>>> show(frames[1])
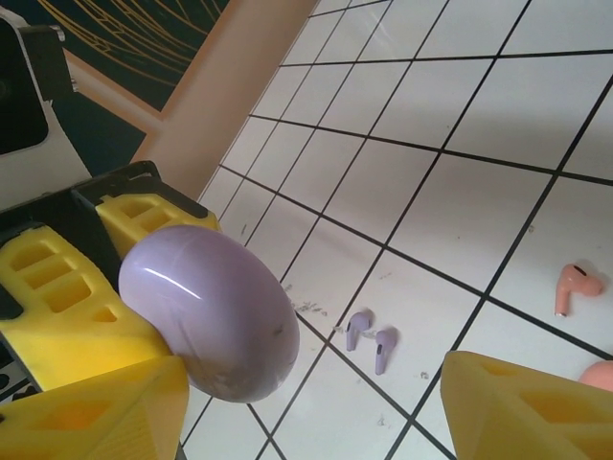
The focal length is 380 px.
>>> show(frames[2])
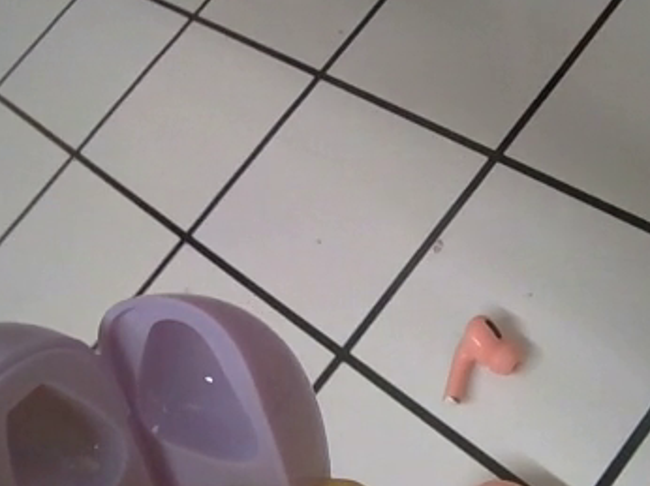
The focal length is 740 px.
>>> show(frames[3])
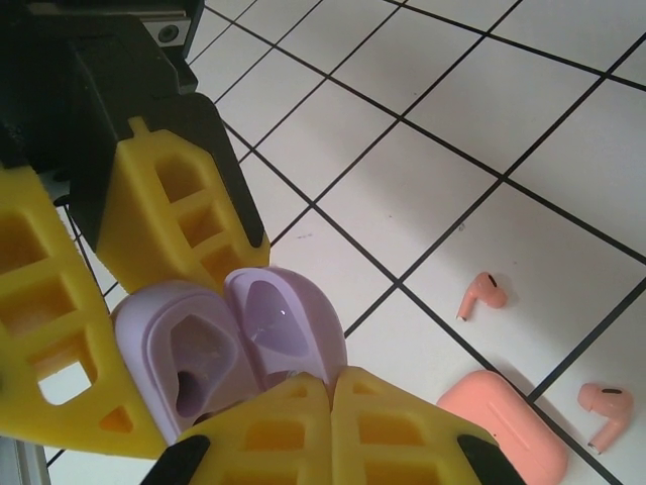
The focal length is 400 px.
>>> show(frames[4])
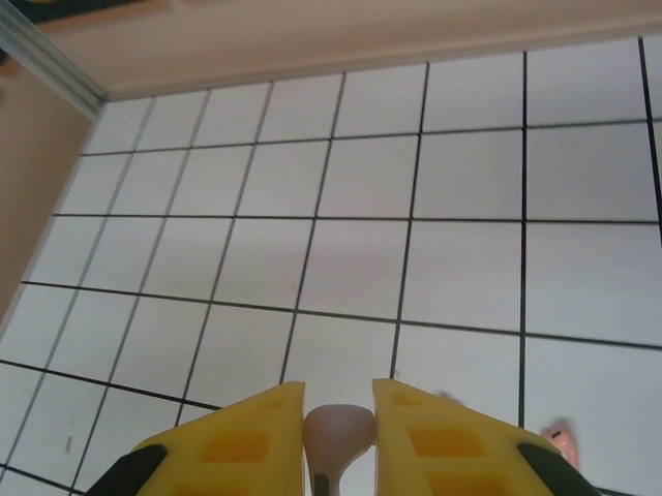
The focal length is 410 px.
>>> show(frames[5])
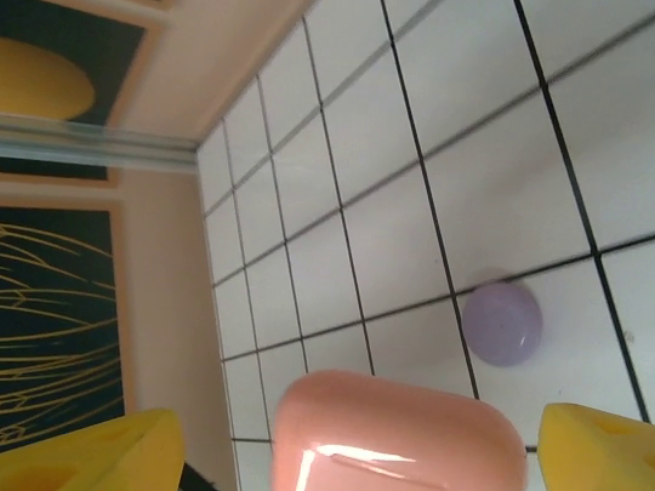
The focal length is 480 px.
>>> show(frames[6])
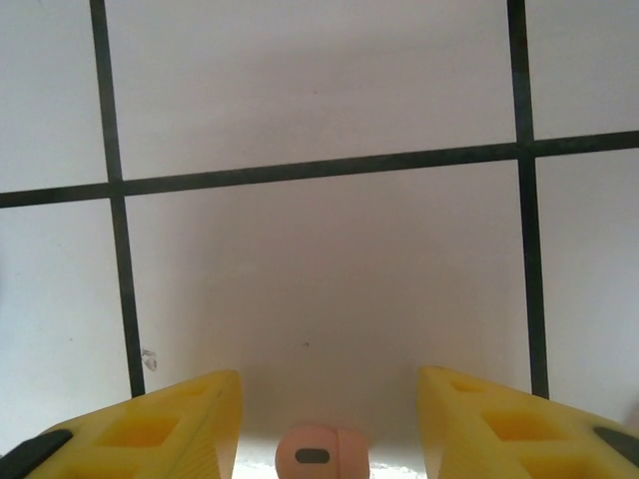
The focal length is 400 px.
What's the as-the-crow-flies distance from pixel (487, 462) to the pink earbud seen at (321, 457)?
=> In the real scene, pixel (487, 462) and the pink earbud seen at (321, 457) are separated by 4.2 centimeters, point to point.
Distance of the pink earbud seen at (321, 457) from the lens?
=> The pink earbud seen at (321, 457) has a depth from the camera of 8.6 centimeters.
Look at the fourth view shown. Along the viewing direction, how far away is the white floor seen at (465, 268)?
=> The white floor seen at (465, 268) lies at roughly 35.7 centimeters from the camera.
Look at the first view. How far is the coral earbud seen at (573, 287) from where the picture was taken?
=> The z-distance from the camera to the coral earbud seen at (573, 287) is 22.1 centimeters.
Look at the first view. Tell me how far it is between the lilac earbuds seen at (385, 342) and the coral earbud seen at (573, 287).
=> The distance of the lilac earbuds seen at (385, 342) from the coral earbud seen at (573, 287) is about 13.1 centimeters.
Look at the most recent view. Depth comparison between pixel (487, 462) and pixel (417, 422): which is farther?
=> Comparing how far pixel (487, 462) and pixel (417, 422) are from the camera, the farther is pixel (417, 422).
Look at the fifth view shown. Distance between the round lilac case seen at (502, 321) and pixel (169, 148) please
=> The estimated distance from pixel (169, 148) to the round lilac case seen at (502, 321) is 60.7 centimeters.
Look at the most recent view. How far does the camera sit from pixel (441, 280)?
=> Seen from the camera, pixel (441, 280) lies at a depth of 9.4 centimeters.
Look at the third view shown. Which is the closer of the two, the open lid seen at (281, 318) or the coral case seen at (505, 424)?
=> The nearer to the camera, of the open lid seen at (281, 318) and the coral case seen at (505, 424), is the open lid.
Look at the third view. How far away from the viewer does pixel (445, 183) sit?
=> From where the picture was taken, pixel (445, 183) is about 28.2 centimeters away.
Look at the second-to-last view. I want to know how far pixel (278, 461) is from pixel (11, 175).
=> Measured in 3D, the distance from pixel (278, 461) to pixel (11, 175) is 66.1 centimeters.
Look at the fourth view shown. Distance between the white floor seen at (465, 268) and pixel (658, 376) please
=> The white floor seen at (465, 268) and pixel (658, 376) sit about 15.2 centimeters from each other.
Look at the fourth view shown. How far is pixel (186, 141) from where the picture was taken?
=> Measured from the camera, pixel (186, 141) is 54.3 centimeters away.
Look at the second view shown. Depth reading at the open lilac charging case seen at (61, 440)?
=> The open lilac charging case seen at (61, 440) lies at roughly 8.0 centimeters from the camera.
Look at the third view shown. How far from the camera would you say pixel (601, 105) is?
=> Seen from the camera, pixel (601, 105) lies at a depth of 26.1 centimeters.
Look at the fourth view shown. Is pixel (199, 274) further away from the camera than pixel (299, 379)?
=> yes
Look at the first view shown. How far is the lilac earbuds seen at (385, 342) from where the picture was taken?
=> The range from the camera to the lilac earbuds seen at (385, 342) is 29.3 centimeters.
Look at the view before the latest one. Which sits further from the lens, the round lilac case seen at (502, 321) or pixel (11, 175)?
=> Of the pair pixel (11, 175) and the round lilac case seen at (502, 321), the one farther out is pixel (11, 175).
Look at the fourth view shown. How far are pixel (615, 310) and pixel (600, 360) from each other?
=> The distance separating pixel (615, 310) and pixel (600, 360) is roughly 4.0 centimeters.
